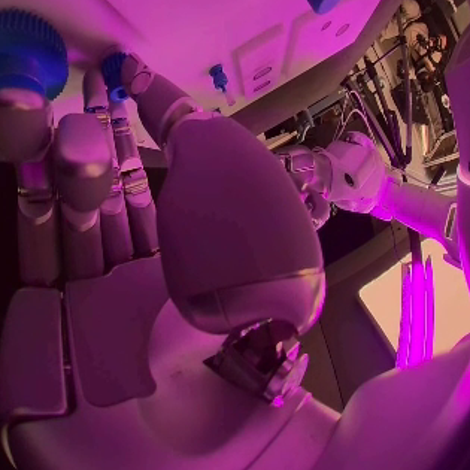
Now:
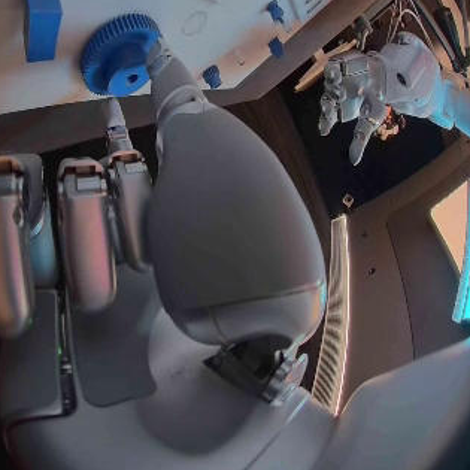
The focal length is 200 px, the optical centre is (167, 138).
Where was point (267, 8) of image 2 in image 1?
[211, 71]
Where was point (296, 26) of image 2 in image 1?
[240, 102]
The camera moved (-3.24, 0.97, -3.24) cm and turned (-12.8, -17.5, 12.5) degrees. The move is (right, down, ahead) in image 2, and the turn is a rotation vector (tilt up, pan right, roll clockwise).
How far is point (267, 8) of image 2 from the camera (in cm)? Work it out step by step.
Same point in image 1: (211, 71)
Lens distortion: too large to triangulate
Depth ≈ 17.8 cm
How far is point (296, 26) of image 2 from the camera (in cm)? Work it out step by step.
Same point in image 1: (240, 102)
Lens distortion: too large to triangulate
Depth ≈ 25.9 cm
